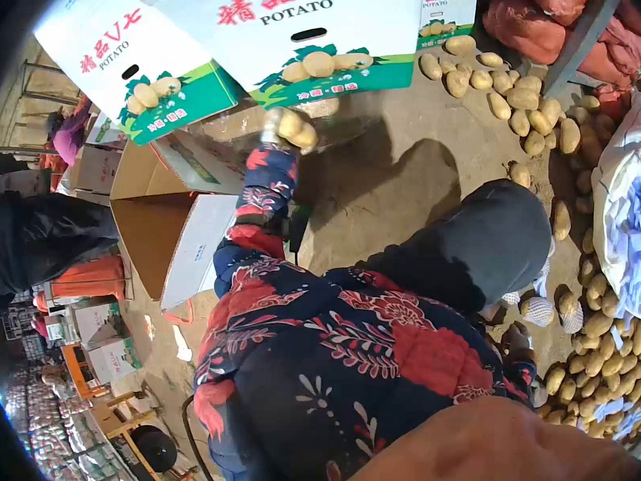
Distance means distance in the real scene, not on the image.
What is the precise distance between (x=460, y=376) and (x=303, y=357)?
14.0 centimetres

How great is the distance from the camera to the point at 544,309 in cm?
48.4

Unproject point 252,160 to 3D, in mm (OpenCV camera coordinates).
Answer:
(-119, -137, 400)

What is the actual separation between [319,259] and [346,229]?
140mm

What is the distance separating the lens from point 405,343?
0.568 ft

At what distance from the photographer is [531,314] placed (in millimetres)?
505

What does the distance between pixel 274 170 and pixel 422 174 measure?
1.603ft

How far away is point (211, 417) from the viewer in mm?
114

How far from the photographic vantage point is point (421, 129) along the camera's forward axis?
0.675 meters

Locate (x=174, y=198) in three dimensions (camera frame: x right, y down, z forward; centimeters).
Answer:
(-38.8, -11.0, 56.3)

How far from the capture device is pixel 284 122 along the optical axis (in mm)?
382

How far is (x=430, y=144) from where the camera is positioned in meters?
0.674

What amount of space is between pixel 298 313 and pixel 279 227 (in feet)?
0.771

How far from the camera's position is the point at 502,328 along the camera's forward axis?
58.9cm

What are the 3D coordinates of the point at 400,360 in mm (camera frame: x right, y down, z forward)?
(56, 87, 156)

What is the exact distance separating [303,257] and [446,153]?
58.5 cm

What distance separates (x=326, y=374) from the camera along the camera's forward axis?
128mm

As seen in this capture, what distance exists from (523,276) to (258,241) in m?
0.382
